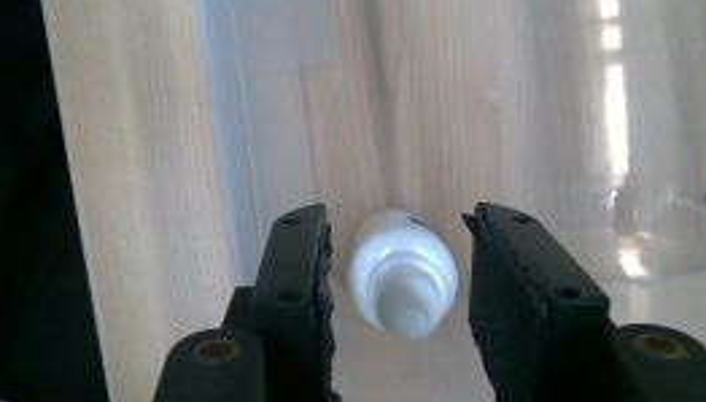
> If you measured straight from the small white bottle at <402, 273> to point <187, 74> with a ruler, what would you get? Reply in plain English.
The real-world distance between the small white bottle at <402, 273> and point <187, 74> is approximately 11.6 centimetres.
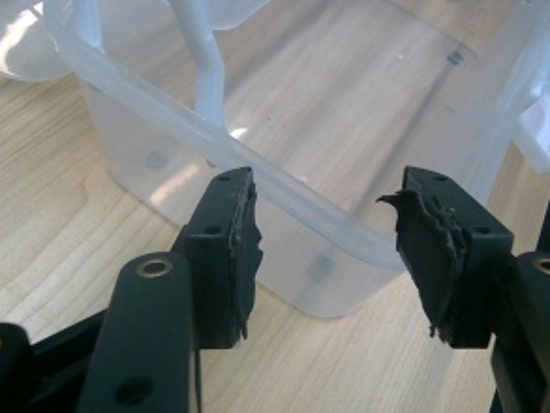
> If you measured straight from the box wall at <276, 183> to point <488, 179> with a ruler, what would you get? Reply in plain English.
The real-world distance between the box wall at <276, 183> and point <488, 179> is approximately 9.5 centimetres.
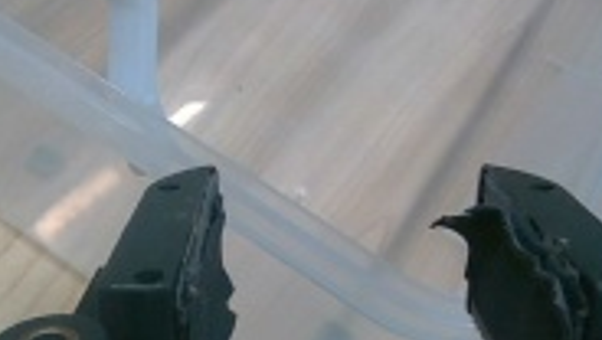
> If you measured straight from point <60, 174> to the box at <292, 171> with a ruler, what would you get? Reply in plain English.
The real-world distance between point <60, 174> and the box at <292, 171> is approximately 10.1 centimetres.
